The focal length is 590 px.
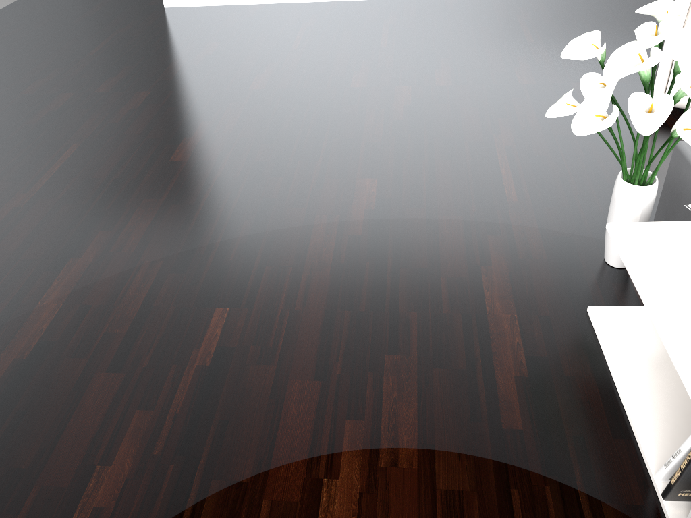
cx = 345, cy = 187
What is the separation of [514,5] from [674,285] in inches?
119

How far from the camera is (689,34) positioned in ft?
4.25

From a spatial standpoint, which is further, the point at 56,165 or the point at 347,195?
the point at 56,165

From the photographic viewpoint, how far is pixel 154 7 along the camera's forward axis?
4.48m

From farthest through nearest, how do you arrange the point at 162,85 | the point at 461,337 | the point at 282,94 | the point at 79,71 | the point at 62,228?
the point at 79,71 > the point at 162,85 > the point at 282,94 > the point at 62,228 > the point at 461,337

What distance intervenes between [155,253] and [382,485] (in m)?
1.12

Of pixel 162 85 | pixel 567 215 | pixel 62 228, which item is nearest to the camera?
pixel 567 215

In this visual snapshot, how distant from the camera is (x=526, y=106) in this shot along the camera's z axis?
2.75 meters

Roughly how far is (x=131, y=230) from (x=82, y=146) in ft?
2.58

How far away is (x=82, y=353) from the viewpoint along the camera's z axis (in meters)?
1.68

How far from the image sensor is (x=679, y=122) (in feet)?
4.59

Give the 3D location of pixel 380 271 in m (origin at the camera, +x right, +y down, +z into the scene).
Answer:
(0.11, 0.27, 1.88)

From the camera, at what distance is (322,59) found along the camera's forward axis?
3.38 m

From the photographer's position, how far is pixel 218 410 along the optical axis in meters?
1.49

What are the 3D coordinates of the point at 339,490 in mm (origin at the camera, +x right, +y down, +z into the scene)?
(-14, 665, 1303)

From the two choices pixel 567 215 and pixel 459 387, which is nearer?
pixel 459 387

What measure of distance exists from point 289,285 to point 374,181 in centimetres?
63

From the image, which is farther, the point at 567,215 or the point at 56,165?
the point at 56,165

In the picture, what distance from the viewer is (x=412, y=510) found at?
1.26m

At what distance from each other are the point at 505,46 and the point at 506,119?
88cm

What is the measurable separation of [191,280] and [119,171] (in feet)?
2.75

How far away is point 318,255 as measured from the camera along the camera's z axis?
1.97 metres

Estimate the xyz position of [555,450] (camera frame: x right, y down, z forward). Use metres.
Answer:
(0.48, 0.60, 1.35)
